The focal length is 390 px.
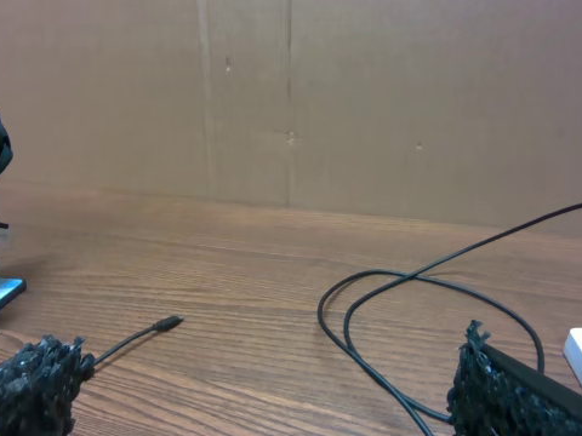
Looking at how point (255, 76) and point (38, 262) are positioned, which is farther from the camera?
point (255, 76)

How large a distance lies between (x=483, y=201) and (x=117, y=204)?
1.962 ft

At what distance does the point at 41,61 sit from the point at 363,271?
675mm

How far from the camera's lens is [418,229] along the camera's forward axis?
587 millimetres

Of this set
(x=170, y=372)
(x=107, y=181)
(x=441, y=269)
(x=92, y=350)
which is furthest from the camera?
(x=107, y=181)

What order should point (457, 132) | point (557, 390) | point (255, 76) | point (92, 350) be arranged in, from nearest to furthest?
point (557, 390), point (92, 350), point (457, 132), point (255, 76)

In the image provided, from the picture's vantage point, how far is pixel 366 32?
0.544 meters

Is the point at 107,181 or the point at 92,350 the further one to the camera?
the point at 107,181

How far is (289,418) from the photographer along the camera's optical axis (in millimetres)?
296

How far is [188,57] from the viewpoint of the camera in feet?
2.024

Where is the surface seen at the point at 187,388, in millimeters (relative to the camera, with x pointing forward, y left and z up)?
(320, 86, -141)

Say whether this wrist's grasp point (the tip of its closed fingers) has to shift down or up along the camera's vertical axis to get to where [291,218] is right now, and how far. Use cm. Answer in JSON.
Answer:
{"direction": "up", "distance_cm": 3.4}

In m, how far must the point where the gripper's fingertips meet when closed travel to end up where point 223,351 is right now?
0.284

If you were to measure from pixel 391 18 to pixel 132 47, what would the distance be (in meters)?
0.409

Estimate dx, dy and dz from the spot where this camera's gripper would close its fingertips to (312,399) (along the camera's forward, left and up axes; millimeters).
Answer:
(218, -22, -109)

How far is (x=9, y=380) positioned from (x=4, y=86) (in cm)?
87.9

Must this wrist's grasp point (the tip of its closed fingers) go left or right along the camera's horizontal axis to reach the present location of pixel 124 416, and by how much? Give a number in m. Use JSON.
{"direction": "left", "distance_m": 0.123}

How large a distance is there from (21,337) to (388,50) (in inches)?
21.98

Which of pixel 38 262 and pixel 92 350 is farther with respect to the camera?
pixel 38 262

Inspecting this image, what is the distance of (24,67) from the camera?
2.295 ft

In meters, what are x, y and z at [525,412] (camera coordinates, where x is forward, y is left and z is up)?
(0.073, -0.042, -0.035)

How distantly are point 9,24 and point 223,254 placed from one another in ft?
1.961

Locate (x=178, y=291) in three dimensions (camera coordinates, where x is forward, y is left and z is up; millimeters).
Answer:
(444, 128, -84)

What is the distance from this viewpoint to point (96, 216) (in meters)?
0.640

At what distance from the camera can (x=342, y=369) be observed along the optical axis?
0.340 meters

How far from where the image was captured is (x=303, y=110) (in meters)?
0.604

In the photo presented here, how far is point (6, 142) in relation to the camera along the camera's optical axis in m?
0.387
